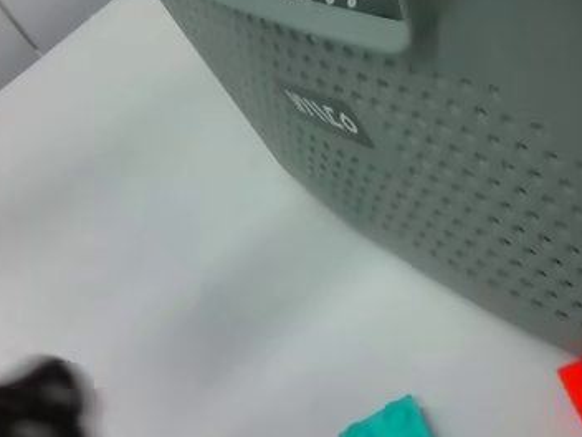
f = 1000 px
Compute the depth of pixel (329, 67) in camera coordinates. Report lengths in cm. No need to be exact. 31
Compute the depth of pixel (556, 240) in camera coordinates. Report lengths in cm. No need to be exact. 28
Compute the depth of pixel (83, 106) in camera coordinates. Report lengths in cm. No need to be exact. 71
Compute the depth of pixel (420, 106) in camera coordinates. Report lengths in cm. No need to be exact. 28
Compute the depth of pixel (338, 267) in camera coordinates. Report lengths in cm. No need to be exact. 46
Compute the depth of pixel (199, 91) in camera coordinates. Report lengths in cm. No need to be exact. 64
